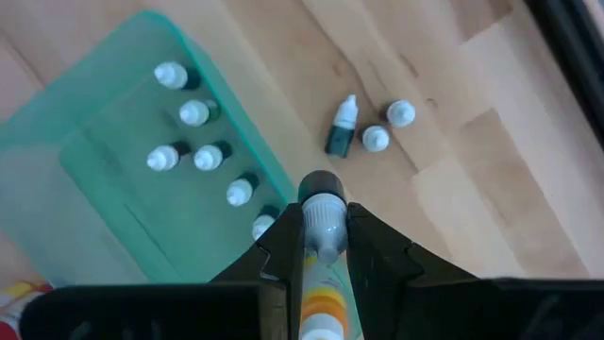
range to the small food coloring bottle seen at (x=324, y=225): 95 mm
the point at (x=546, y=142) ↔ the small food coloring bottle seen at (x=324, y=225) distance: 241 mm
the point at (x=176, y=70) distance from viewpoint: 210 mm
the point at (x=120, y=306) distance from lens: 34 mm
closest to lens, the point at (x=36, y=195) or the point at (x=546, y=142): the point at (x=546, y=142)
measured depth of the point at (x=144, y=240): 282 mm
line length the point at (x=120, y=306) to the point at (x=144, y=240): 282 mm
